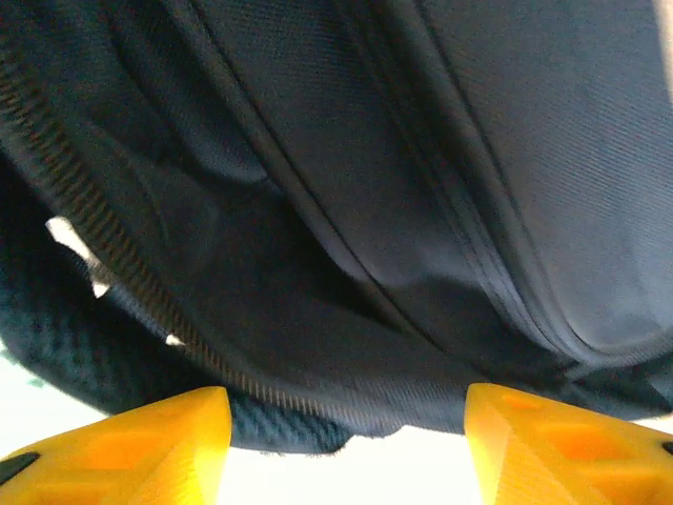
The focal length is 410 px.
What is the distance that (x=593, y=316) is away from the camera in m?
0.119

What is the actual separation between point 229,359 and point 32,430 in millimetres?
98

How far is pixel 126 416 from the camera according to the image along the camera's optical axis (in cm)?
7.6

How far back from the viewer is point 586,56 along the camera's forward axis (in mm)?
89

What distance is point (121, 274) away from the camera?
2.88 inches

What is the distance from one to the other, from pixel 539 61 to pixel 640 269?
72 millimetres

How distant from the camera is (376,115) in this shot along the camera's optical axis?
9.0 cm

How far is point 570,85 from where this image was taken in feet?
0.296

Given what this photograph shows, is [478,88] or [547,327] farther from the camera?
[547,327]

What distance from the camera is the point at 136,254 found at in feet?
0.241

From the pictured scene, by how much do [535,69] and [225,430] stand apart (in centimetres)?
10.4

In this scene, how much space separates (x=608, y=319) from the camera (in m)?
0.121

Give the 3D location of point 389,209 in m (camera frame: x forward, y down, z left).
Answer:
(0.100, -0.010, -0.012)

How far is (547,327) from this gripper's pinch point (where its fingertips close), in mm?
65

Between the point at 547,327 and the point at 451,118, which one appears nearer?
the point at 451,118

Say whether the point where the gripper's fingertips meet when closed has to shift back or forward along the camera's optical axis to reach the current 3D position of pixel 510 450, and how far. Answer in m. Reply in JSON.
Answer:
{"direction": "back", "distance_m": 0.023}

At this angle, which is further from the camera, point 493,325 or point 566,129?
point 493,325

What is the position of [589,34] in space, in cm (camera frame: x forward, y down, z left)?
(8.7, -4.7, -5.4)

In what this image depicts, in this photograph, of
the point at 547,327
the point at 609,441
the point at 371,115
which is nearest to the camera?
the point at 609,441

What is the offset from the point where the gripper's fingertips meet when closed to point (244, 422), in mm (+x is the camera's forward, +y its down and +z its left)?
(5, 6, 25)

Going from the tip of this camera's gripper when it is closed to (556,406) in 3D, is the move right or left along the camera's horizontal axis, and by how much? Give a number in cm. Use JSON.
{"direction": "right", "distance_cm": 3.9}

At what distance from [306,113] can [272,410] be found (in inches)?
2.78

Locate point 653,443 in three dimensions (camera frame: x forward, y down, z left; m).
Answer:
(0.064, 0.030, -0.050)

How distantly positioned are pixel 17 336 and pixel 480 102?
0.100 m

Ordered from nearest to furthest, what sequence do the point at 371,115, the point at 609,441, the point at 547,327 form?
the point at 609,441, the point at 371,115, the point at 547,327

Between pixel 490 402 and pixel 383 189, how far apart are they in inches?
2.01

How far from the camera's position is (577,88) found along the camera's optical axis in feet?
0.299
